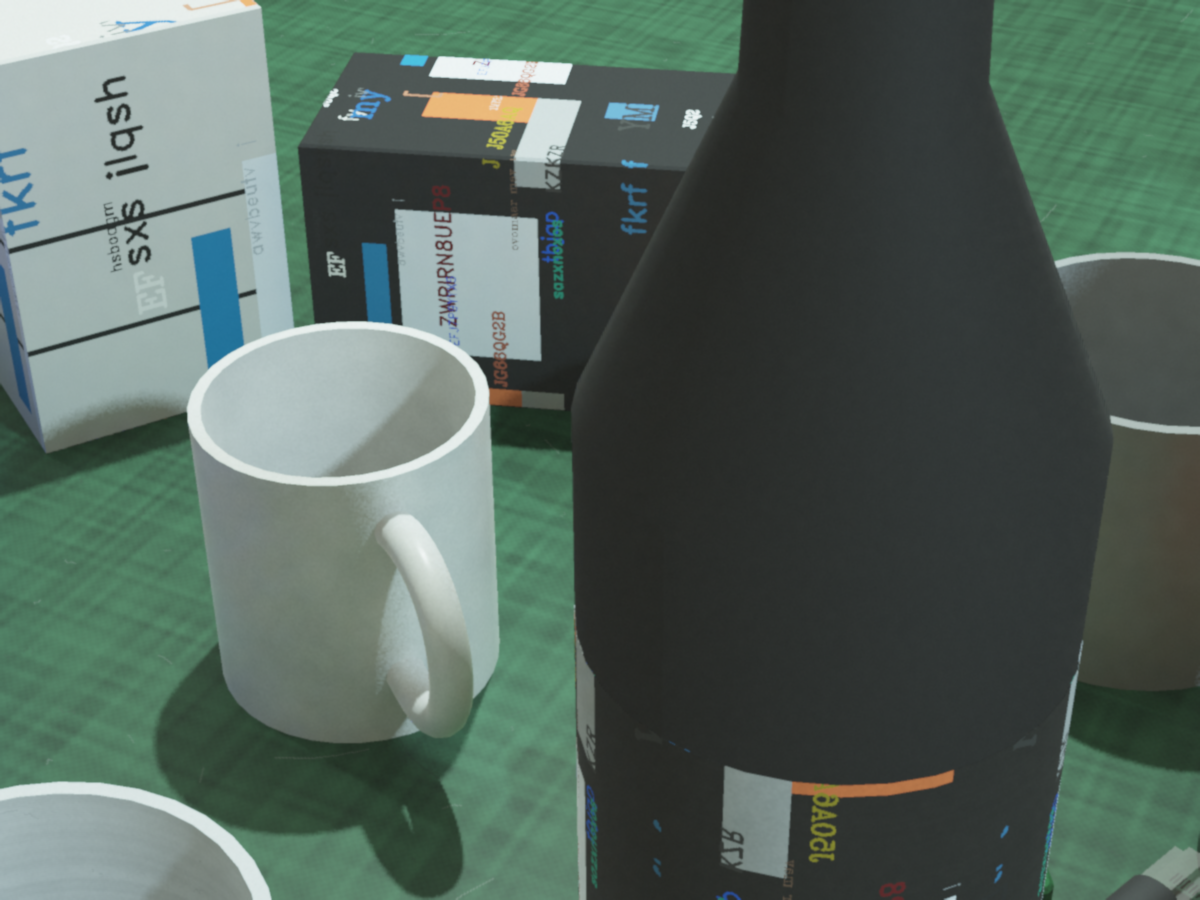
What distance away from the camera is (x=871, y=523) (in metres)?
0.27

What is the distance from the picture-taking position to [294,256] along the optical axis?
0.72 metres

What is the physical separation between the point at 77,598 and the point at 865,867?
32.1 cm

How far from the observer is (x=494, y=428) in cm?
63.1

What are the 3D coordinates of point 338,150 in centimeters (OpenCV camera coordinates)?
(-7.4, -8.5, 59.9)

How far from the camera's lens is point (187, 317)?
0.62m

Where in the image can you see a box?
[495, 202]

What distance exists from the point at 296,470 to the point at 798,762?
284mm

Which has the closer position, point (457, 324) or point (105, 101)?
point (105, 101)

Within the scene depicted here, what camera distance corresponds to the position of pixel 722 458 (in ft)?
0.89

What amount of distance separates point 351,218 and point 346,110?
0.03m

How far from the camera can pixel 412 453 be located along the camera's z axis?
54.8 cm

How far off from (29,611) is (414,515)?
0.442 ft

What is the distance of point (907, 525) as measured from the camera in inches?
10.53

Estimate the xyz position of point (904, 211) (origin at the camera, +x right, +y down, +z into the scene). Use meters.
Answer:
(0.037, -0.029, 0.260)

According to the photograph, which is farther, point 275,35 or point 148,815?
point 275,35

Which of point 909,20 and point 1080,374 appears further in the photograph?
point 1080,374

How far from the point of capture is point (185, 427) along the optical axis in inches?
24.91
